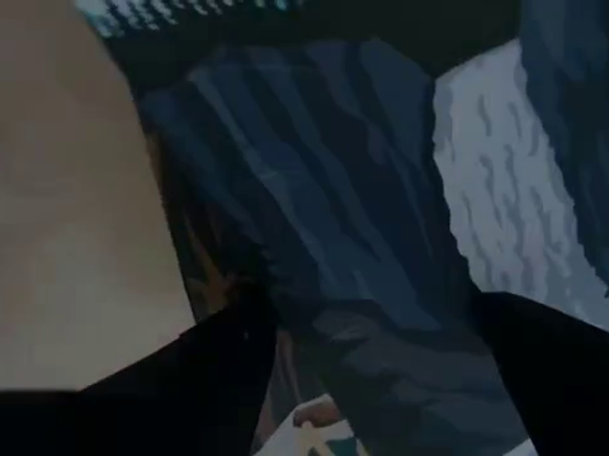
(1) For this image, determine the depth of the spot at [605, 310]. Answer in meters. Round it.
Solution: 0.12 meters
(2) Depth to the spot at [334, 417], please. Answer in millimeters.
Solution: 125 millimeters
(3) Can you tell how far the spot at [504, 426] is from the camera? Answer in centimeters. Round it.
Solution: 13 centimeters
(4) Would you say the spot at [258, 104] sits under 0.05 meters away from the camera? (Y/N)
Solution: N
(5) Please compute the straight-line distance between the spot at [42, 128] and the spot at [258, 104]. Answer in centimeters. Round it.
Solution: 5 centimeters
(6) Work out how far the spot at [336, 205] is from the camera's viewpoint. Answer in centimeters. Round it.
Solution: 11 centimeters
